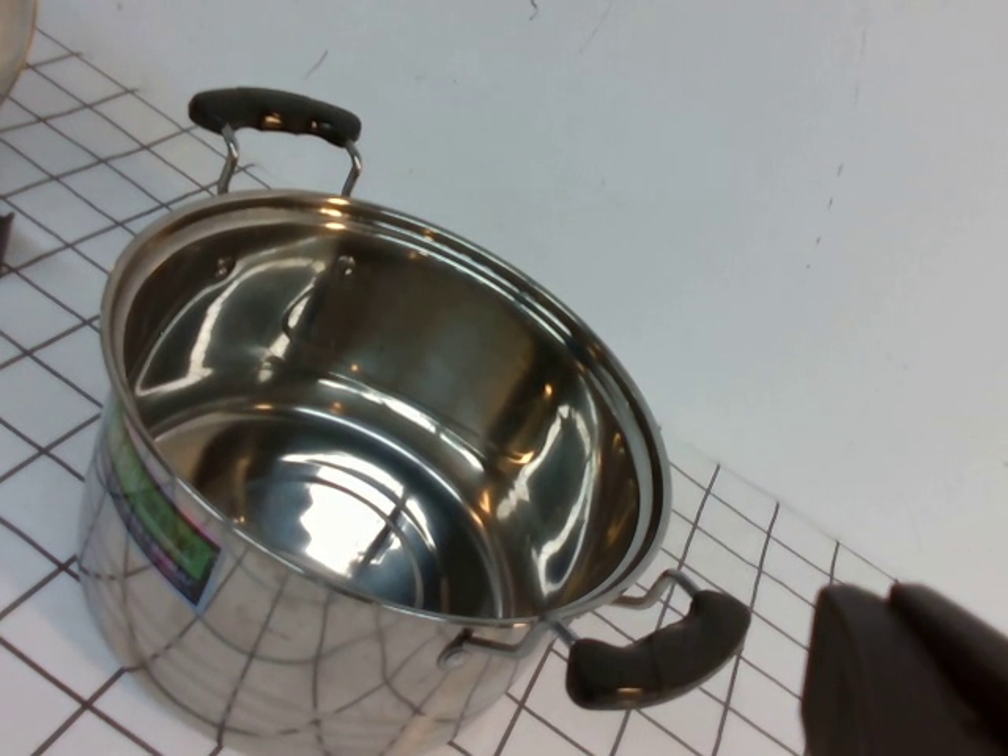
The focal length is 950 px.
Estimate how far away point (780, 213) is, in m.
0.570
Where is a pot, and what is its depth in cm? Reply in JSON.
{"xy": [375, 468], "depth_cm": 49.2}
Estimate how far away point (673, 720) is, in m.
0.481
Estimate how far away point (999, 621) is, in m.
0.656
